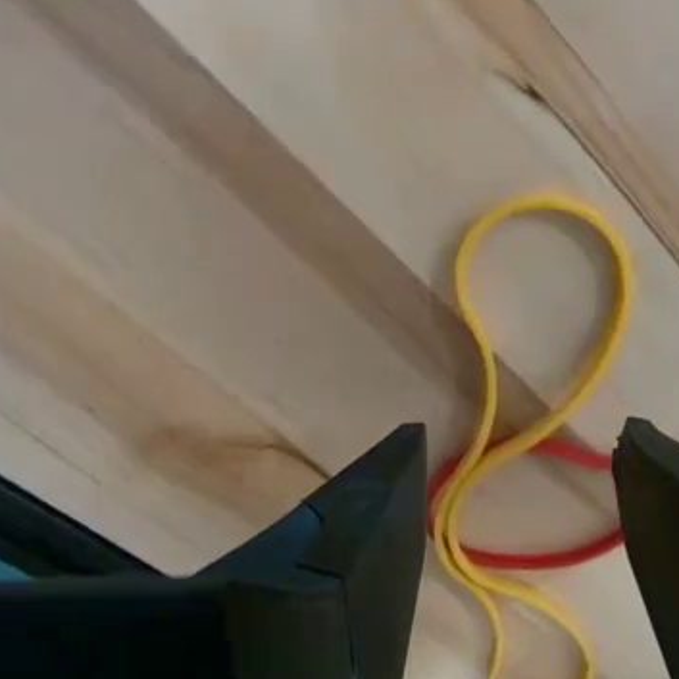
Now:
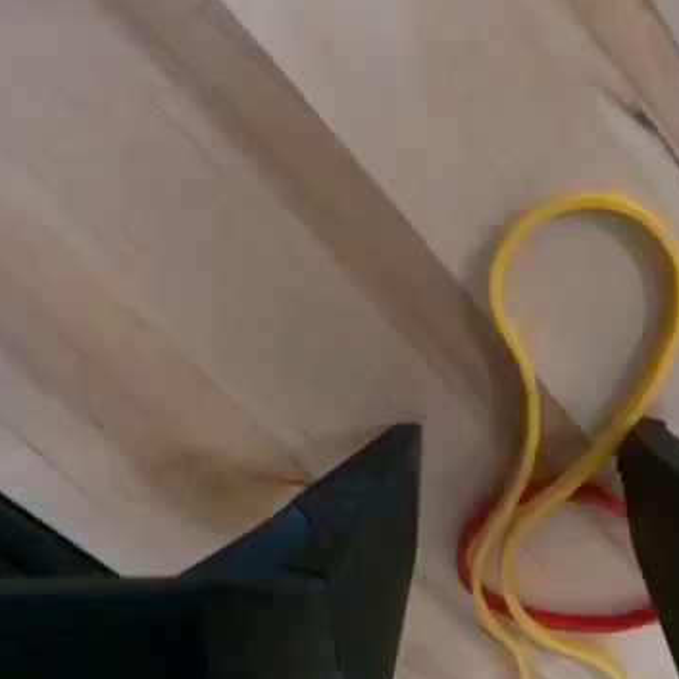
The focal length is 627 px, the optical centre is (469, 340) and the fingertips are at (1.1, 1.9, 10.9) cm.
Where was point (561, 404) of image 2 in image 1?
[517, 374]
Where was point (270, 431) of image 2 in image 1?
[247, 404]
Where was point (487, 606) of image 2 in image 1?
[455, 554]
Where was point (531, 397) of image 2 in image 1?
[489, 369]
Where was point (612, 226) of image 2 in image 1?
[556, 221]
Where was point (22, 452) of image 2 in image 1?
[19, 438]
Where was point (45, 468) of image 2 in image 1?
[41, 451]
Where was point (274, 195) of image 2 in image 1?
[236, 200]
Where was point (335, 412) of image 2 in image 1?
[308, 386]
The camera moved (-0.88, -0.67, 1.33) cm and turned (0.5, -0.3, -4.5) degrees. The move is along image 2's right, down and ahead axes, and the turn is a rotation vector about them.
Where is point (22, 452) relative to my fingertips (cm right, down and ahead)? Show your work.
Same point in image 1: (19, 438)
Lens distortion: small
Corrected for the turn = (19, 438) rotated by (-0.5, 0.3, 4.5) degrees = (17, 408)
Parallax in y = 408 - 452 = -44 px
Pixels from centre = 408 - 340 = 68 px
Depth = (focal length * move down - pixels from centre * move ahead) / parallax = (627 * (-0.67) - 68 * 1.33) / (-44) = (-420.09 - 90.44) / (-44) = -510.53 / (-44) = 11.6 cm
Right of the camera = (x - centre x) * depth / focal length = (22 - 469) * 11.6 / 627 = -8.3 cm
Down from the camera = (y - centre y) * depth / focal length = (452 - 340) * 11.6 / 627 = 2.1 cm
From the fingertips = (right, down, depth) - fingertips = (-8.3, 2.1, 11.6) - (1.1, 1.9, 10.9) = (-9.4, 0.2, 0.7) cm
Would closing now pinch that exact spot? no
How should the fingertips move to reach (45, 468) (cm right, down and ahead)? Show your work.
Same point in image 1: (41, 451)
Lens distortion: small
Corrected for the turn = (41, 451) rotated by (-0.5, 0.3, 4.5) degrees = (38, 422)
Parallax in y = 422 - 468 = -46 px
Pixels from centre = 422 - 340 = 82 px
Depth = (focal length * move down - pixels from centre * move ahead) / parallax = (627 * (-0.67) - 82 * 1.33) / (-46) = (-420.09 - 109.06) / (-46) = -529.15 / (-46) = 11.5 cm
Right of the camera = (x - centre x) * depth / focal length = (45 - 469) * 11.5 / 627 = -7.8 cm
Down from the camera = (y - centre y) * depth / focal length = (468 - 340) * 11.5 / 627 = 2.3 cm
From the fingertips = (right, down, depth) - fingertips = (-7.8, 2.3, 11.5) - (1.1, 1.9, 10.9) = (-8.9, 0.4, 0.6) cm
Would closing now pinch that exact spot? no
